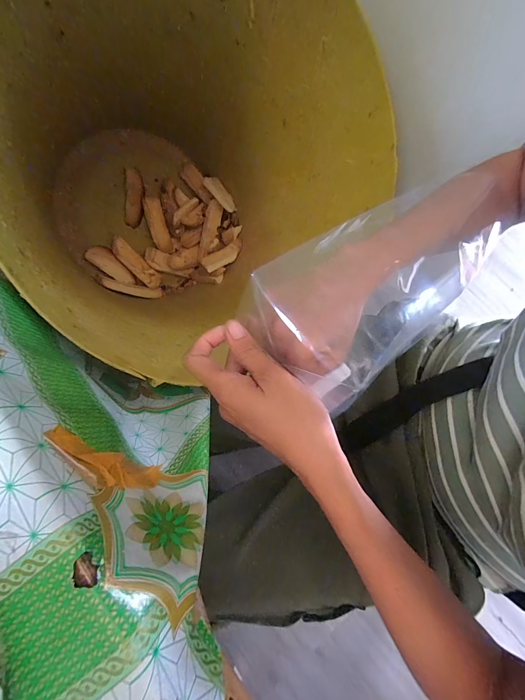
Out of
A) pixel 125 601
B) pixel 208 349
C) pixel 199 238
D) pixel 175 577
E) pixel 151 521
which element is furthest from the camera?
pixel 199 238

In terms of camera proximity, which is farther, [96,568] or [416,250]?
[416,250]

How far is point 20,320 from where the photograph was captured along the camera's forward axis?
225 millimetres

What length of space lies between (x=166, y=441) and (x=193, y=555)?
10.7 centimetres

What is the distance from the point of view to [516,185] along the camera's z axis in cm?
25.7

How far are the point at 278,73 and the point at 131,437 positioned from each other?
0.496 meters

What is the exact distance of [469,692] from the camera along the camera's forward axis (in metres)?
0.203

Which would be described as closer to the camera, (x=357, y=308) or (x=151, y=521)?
(x=151, y=521)

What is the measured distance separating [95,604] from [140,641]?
0.025 metres

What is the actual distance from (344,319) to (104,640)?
226 millimetres

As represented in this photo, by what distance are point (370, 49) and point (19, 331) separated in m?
0.442

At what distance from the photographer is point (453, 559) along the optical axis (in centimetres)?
33.1

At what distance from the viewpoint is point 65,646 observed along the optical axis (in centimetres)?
13.1

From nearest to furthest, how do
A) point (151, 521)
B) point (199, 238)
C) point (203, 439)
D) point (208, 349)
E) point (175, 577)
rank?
point (175, 577) → point (151, 521) → point (208, 349) → point (203, 439) → point (199, 238)

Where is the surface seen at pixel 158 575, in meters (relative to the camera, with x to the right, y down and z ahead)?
(-0.055, 0.117, 0.158)

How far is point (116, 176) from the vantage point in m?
0.642

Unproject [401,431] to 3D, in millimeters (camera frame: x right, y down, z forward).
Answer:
(154, 91, 342)

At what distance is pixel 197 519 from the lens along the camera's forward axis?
20.6 cm

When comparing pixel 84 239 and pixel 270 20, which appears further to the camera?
pixel 84 239

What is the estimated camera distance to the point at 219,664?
0.529ft

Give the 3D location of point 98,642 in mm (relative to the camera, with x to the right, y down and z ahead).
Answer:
(-70, 124, 130)

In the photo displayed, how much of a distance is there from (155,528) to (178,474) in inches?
2.10

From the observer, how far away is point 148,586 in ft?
0.493
